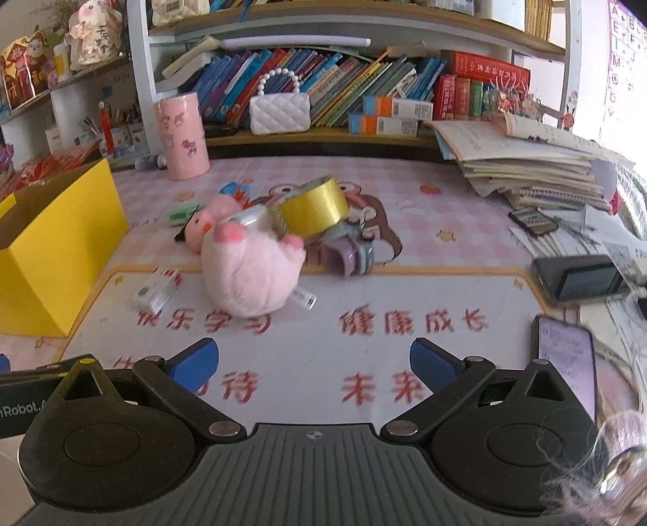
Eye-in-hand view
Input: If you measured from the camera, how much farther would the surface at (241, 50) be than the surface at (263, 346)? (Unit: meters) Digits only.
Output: 0.298
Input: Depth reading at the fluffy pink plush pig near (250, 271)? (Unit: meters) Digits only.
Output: 0.222
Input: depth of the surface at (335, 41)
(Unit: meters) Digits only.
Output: 0.496
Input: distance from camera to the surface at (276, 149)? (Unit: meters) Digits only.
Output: 0.619
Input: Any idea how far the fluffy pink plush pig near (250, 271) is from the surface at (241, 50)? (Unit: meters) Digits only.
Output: 0.599
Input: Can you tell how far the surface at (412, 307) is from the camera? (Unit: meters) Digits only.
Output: 0.269
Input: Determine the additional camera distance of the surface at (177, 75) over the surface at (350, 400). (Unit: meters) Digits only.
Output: 0.324
